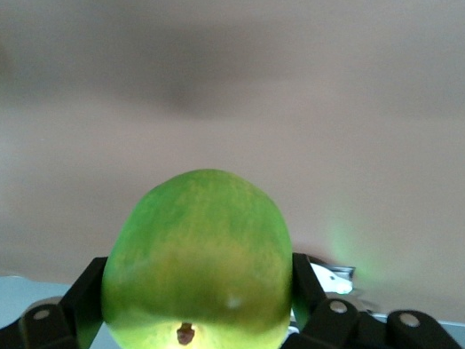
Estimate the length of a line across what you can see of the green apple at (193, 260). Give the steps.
Actual span ≈ 7.2 cm
Edge pixels: (107, 260), (291, 260)
Apparent span = 291 − 107 = 184 px
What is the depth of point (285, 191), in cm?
41.2
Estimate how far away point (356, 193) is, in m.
0.395
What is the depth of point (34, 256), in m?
0.713
